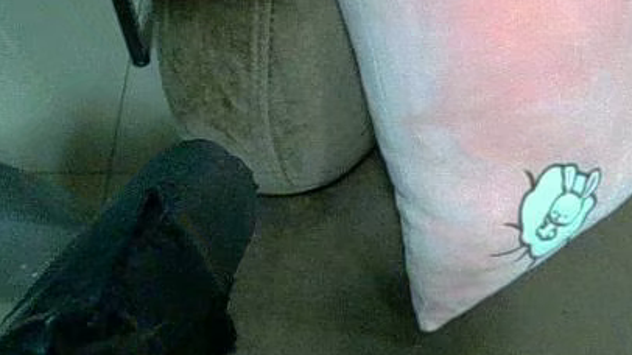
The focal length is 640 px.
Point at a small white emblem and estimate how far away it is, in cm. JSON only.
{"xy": [558, 210], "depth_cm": 43.7}
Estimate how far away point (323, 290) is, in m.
0.491
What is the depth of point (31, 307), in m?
0.063
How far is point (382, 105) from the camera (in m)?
0.396
